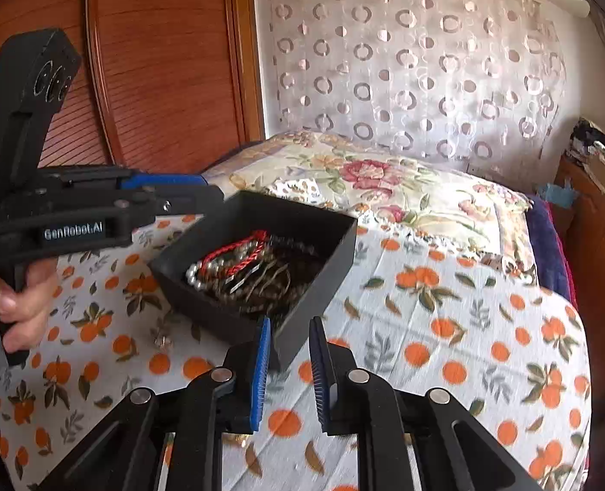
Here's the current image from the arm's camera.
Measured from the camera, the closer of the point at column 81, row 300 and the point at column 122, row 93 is the point at column 81, row 300.
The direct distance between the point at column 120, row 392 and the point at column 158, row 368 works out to 1.7 inches.
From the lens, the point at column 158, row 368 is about 6.7 inches away.
